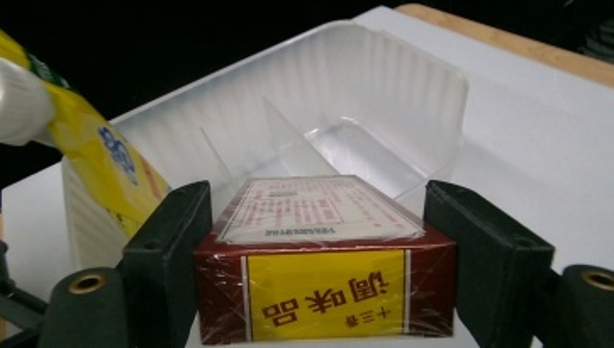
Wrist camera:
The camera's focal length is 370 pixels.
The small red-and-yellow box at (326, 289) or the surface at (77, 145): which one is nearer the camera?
small red-and-yellow box at (326, 289)

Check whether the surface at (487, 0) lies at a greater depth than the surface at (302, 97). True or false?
true

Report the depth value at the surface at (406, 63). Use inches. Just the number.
10.3

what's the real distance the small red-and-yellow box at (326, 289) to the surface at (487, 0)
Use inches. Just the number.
59.3

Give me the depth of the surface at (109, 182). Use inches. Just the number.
4.8

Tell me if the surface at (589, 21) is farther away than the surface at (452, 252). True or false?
true

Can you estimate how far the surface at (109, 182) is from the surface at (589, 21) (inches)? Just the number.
73.1

